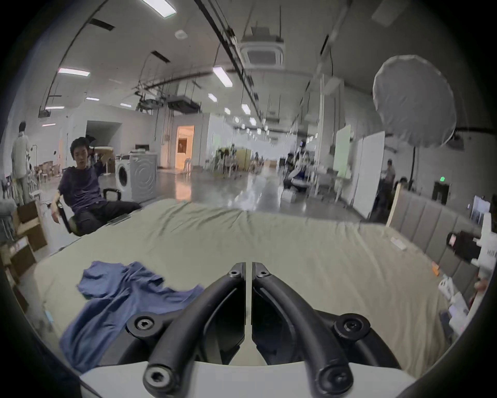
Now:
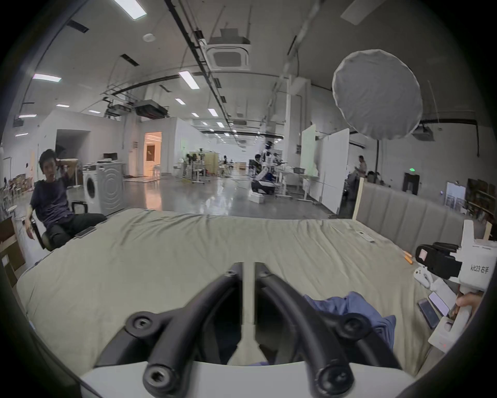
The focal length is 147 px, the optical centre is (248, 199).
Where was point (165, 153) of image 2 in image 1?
[197, 147]
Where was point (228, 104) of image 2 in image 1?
[261, 102]
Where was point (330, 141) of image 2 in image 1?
[364, 143]
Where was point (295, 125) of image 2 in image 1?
[328, 125]
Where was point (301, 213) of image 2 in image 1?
[332, 215]
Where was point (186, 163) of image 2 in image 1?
[218, 158]
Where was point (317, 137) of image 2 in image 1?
[351, 139]
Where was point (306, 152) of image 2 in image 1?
[340, 153]
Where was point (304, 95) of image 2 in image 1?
[337, 95]
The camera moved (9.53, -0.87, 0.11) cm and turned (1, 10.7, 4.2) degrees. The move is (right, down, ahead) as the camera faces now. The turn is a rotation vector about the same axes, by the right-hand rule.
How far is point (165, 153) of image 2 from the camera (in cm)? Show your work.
Same point in image 1: (197, 147)
Lens distortion: too large to triangulate
Estimated depth ≈ 605.4 cm
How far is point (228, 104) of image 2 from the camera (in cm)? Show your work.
Same point in image 1: (261, 102)
Lens distortion: too large to triangulate
Estimated depth ≈ 688.7 cm
